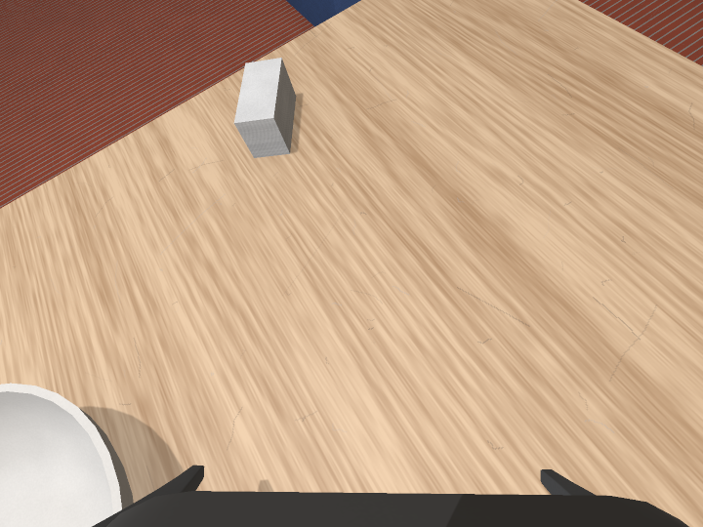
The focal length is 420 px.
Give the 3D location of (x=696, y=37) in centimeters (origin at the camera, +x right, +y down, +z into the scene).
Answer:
(81.7, -53.5, 100.4)

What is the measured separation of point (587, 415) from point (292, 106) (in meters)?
0.21

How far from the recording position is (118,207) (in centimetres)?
24.3

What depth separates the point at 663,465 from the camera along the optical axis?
0.466 ft

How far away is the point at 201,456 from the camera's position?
0.17 metres

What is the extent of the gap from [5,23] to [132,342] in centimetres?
216.3

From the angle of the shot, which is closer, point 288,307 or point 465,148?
point 288,307

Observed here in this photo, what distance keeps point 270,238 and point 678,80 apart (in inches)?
8.59

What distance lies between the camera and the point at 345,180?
0.22 metres

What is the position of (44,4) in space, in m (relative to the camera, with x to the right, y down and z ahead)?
(-1.216, -1.027, 1.679)

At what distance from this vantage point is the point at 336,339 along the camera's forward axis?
0.18 m

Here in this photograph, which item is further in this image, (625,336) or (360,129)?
(360,129)

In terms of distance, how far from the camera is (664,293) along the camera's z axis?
0.17m

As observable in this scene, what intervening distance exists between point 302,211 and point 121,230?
10.3cm

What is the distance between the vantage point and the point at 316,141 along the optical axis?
0.24 meters

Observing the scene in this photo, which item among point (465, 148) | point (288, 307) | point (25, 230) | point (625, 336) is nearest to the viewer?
point (625, 336)

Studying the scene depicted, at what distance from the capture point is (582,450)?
0.15 m
